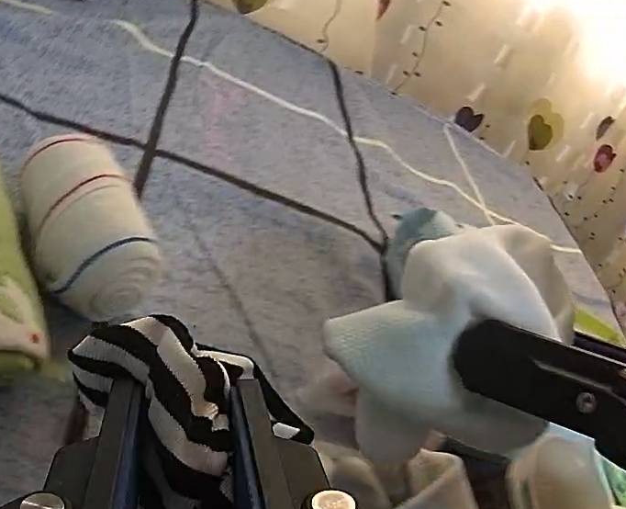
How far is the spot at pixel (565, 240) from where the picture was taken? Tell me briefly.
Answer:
Looks like 62.0cm.
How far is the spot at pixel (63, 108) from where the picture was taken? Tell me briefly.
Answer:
Looks like 30.2cm.
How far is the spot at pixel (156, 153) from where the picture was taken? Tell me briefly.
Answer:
Looks like 31.5cm.
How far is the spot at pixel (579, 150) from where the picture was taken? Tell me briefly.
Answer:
Looks like 77.8cm.
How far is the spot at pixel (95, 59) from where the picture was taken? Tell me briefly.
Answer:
Looks like 36.1cm.
